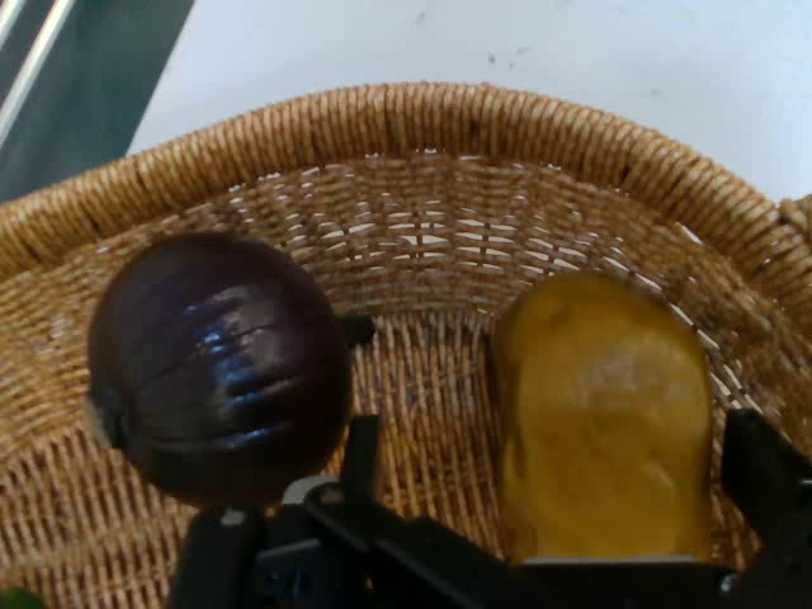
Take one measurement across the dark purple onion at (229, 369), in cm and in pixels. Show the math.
True size ≈ 6.8 cm
Edges: (89, 369), (349, 369)
Apparent size = 349 − 89 = 260 px
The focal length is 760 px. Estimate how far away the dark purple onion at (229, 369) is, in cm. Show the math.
Distance = focal length × true size / apparent size = 760 × 6.8 / 260 = 19.9 cm
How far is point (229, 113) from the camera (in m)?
0.311
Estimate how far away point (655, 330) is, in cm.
19.5
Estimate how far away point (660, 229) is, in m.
0.207
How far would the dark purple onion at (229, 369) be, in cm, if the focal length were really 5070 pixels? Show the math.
Distance = focal length × true size / apparent size = 5070 × 6.8 / 260 = 132.6 cm
